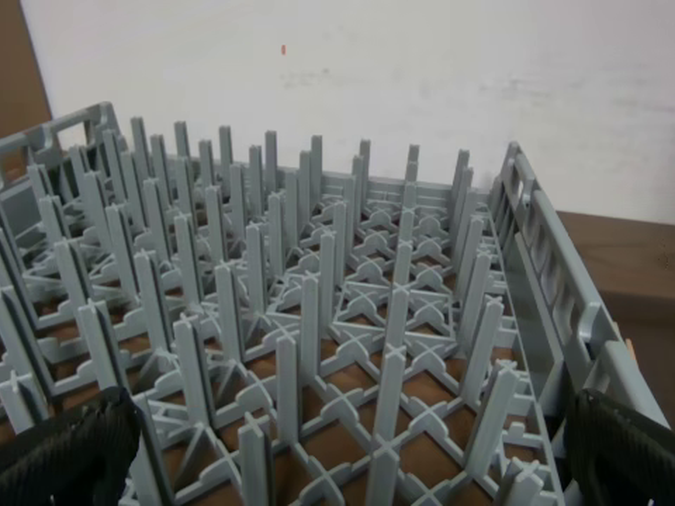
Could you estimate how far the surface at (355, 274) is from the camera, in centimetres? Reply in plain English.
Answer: Relative to the camera, the surface at (355, 274) sits at a depth of 41.0 cm.
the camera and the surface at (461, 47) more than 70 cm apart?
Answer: no
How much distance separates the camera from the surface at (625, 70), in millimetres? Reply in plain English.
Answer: The surface at (625, 70) lies at roughly 496 mm from the camera.
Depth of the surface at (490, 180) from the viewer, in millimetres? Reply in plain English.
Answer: Along the camera's viewing axis, the surface at (490, 180) is 587 mm out.
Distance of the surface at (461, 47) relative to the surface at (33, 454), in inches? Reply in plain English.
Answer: The real-world distance between the surface at (33, 454) and the surface at (461, 47) is approximately 21.8 in.
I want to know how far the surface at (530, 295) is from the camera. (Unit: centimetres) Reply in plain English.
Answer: The camera sees the surface at (530, 295) at a depth of 34.1 cm.
